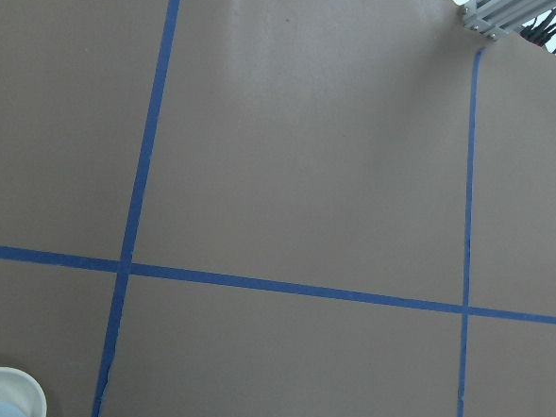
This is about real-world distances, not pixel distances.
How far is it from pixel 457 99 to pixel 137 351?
480mm

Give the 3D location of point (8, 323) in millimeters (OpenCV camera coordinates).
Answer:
(-209, 89, 341)

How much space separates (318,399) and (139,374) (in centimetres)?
17.9

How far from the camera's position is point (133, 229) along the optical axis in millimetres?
387

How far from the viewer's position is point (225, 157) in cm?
42.9

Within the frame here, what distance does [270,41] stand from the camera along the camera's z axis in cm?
46.3

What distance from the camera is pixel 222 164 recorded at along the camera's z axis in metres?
0.427

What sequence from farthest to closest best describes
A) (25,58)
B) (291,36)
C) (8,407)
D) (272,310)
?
(291,36) > (272,310) > (25,58) > (8,407)

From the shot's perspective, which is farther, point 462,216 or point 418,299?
point 462,216

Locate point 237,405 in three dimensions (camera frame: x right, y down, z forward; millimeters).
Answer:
(-38, 182, 407)

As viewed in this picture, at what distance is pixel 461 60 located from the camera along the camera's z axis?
1.891 feet

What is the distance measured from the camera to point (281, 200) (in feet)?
1.472

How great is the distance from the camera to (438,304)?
0.517 m

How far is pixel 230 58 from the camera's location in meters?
0.443

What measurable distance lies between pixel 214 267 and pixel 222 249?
18 mm

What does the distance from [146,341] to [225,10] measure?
1.077 ft

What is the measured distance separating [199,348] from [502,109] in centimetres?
50.5

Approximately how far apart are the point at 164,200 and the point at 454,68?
41.3 centimetres

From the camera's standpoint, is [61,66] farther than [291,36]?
No

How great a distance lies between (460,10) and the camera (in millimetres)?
577

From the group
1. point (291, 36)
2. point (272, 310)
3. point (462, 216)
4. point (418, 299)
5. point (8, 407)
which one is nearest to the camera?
point (8, 407)

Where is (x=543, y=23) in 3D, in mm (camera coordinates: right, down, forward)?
(452, -317, 738)

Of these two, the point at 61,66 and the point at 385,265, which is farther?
the point at 385,265
